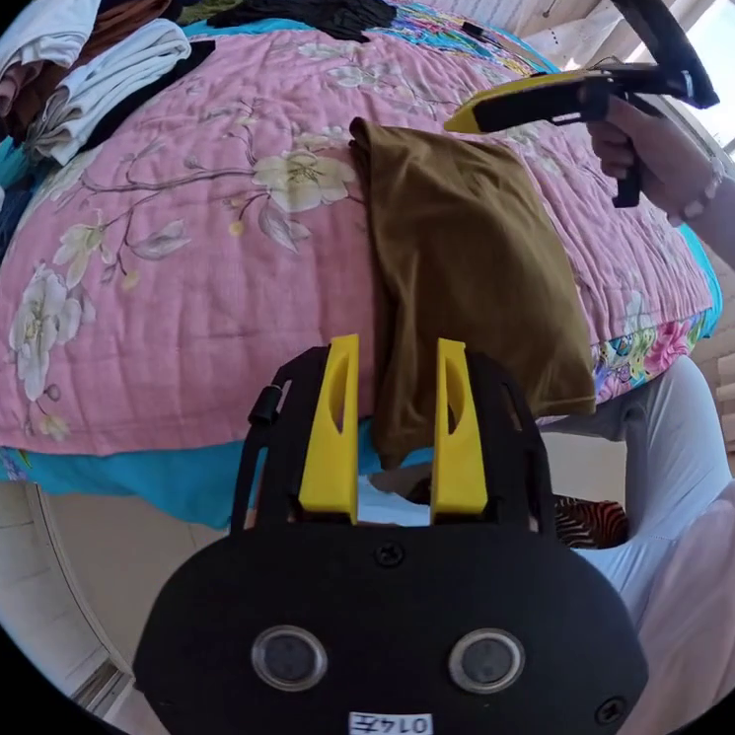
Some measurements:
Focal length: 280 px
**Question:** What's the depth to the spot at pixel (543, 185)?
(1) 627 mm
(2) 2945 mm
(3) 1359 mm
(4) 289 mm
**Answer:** (4) 289 mm

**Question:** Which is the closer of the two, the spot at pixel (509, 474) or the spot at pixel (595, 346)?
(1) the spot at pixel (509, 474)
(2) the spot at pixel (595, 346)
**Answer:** (1) the spot at pixel (509, 474)

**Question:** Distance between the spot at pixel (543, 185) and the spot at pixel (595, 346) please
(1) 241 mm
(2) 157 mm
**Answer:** (1) 241 mm

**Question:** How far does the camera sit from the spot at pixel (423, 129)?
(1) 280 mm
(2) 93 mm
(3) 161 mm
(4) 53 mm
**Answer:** (1) 280 mm

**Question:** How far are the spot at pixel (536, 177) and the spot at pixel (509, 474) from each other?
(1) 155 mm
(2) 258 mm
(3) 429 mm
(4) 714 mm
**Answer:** (3) 429 mm

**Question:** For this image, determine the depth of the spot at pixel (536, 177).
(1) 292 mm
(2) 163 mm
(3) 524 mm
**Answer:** (1) 292 mm

